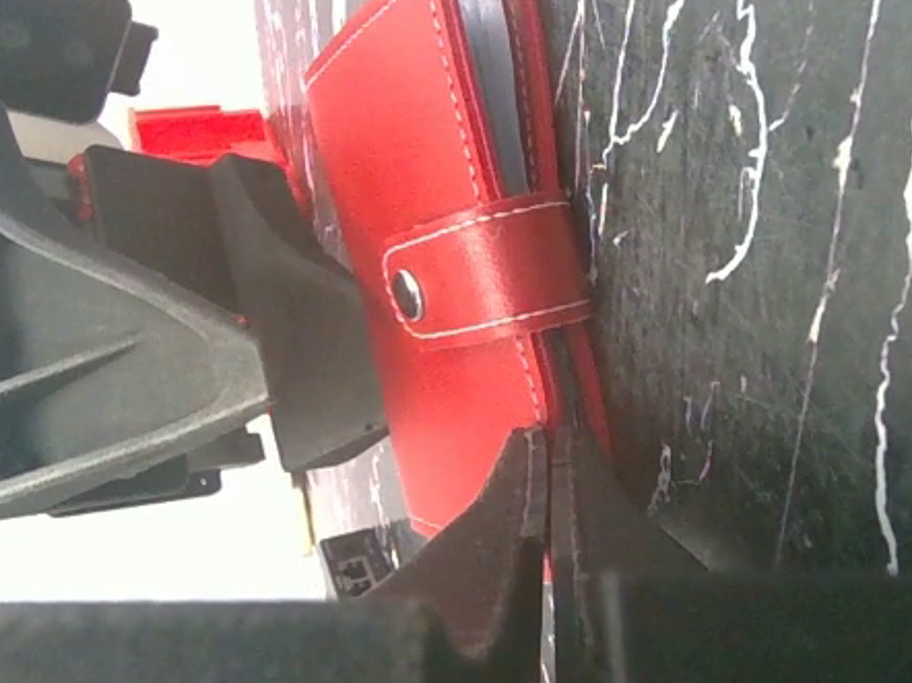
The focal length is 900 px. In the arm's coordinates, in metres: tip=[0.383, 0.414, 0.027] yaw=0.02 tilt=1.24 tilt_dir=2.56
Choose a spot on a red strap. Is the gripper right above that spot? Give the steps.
Red strap: pixel (483, 273)
Spot straight below the gripper: (611, 432)
Error right in the image ~ -0.006 m
Error up in the image ~ 0.029 m
Image right, in the arm's axes = (cos(yaw), sin(yaw)) = (cos(0.02), sin(0.02)) = (1.000, 0.020)
Image up, in the arm's axes = (-sin(yaw), cos(yaw)) = (-0.020, 1.000)
Move = error right * image right + error up * image up = -0.006 * (1.000, 0.020) + 0.029 * (-0.020, 1.000) = (-0.007, 0.029) m
Target = tip + move = (0.383, 0.414) + (-0.007, 0.029) = (0.376, 0.443) m
Distance to move = sqrt((-0.007)**2 + 0.029**2) = 0.030 m
Lined up (within 0.02 m)? 0.030 >= 0.02, so no
